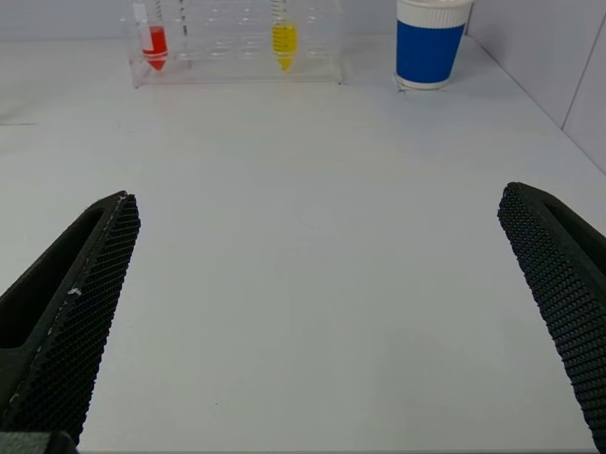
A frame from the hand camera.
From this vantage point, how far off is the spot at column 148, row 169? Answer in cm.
Depth: 39.9 cm.
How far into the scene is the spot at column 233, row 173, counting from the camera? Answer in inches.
Close to 15.5 in.
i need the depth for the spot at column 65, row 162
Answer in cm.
Its depth is about 40.7 cm.
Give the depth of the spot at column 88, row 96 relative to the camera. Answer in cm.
Close to 51.4 cm.
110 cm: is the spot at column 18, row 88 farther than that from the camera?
No.
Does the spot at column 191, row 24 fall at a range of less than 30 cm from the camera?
No.
